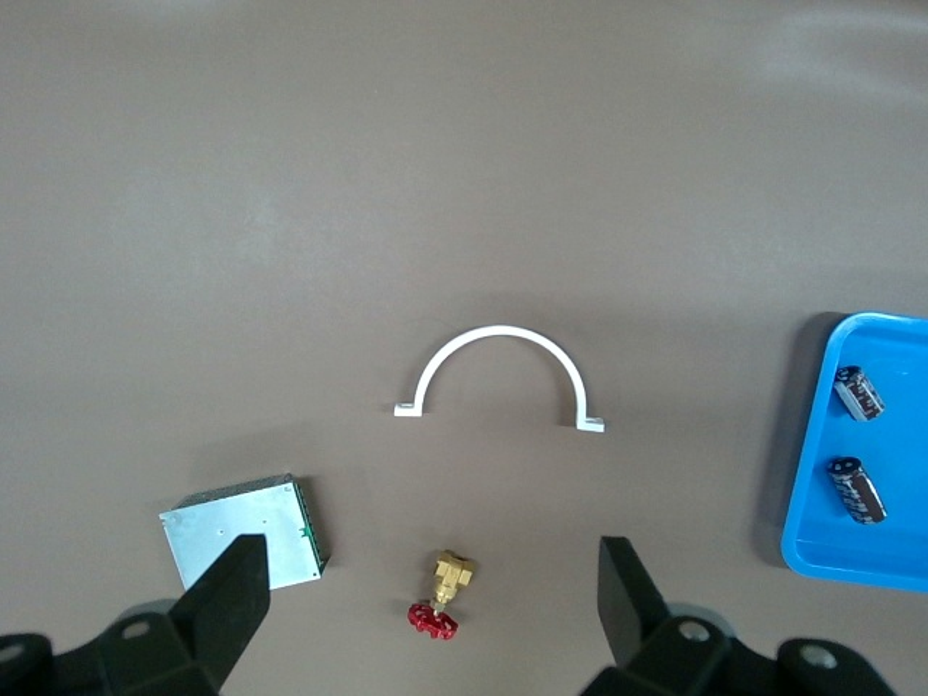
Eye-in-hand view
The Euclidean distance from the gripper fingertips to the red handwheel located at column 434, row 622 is 42.7 centimetres.
